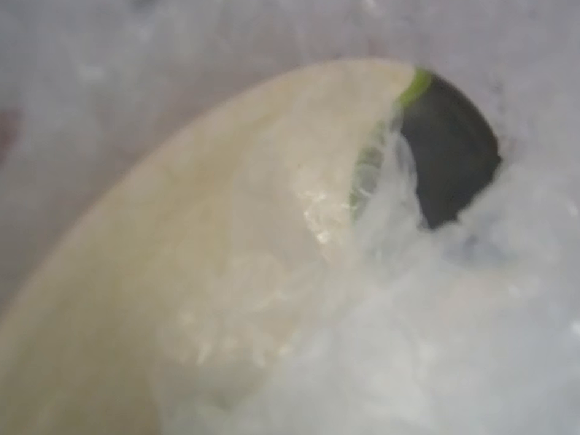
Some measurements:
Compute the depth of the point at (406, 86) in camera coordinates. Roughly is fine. The point at (406, 86) sits about 4 inches away.
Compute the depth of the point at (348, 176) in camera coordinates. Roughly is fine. The point at (348, 176) sits about 3 inches away.
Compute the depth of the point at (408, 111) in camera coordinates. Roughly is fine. The point at (408, 111) sits about 4 inches away.
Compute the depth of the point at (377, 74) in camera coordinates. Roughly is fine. The point at (377, 74) sits about 3 inches away.
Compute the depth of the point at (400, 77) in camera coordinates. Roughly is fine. The point at (400, 77) sits about 4 inches away.
